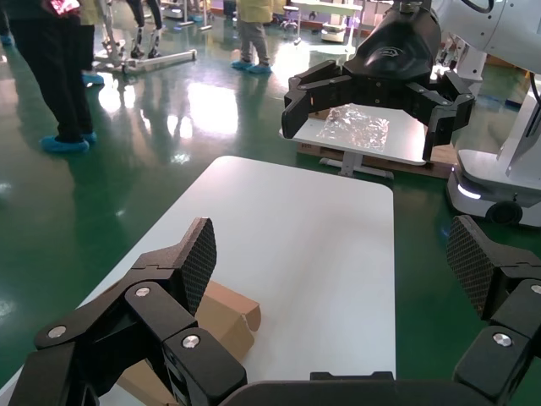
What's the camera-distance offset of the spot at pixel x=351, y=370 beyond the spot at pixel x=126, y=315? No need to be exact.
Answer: About 472 mm
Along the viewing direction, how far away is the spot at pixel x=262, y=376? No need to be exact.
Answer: About 573 mm
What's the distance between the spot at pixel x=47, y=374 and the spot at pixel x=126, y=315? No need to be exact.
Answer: About 26 mm
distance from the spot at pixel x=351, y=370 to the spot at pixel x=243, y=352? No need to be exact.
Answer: About 177 mm
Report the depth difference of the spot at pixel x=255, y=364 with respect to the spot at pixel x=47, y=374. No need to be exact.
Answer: About 504 mm
